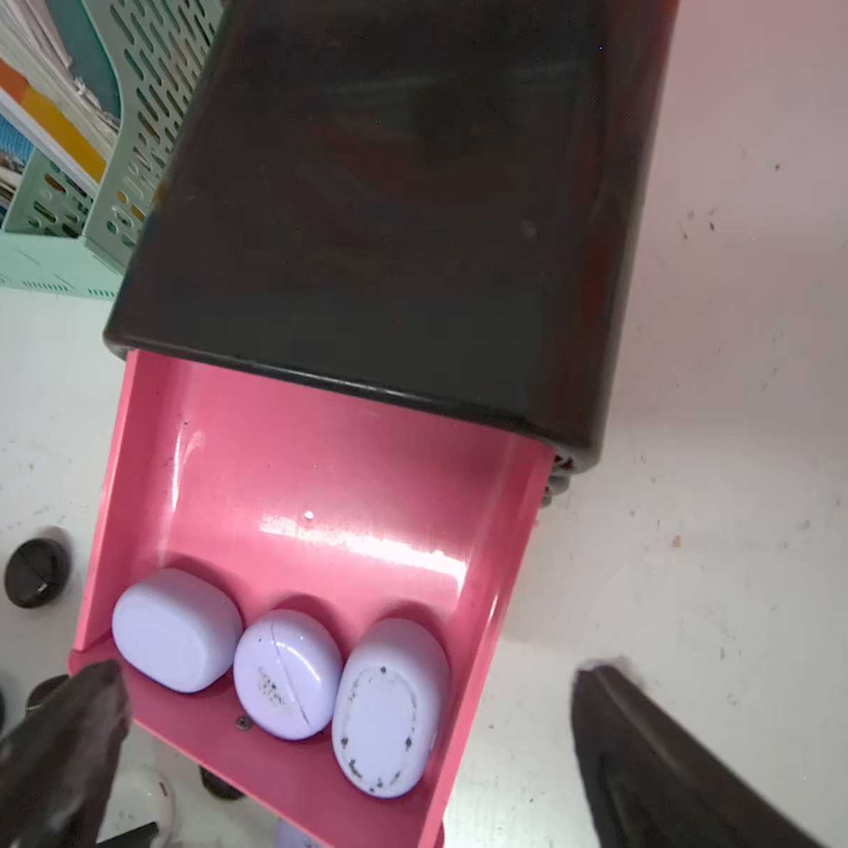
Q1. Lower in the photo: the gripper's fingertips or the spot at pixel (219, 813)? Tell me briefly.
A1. The spot at pixel (219, 813) is lower in the photo.

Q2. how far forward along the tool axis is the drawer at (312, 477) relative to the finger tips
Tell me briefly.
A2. 0.121 meters forward.

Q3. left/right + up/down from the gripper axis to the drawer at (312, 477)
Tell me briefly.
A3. Move 0.023 meters left and 0.030 meters down.

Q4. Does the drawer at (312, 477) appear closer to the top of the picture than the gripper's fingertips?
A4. Yes.

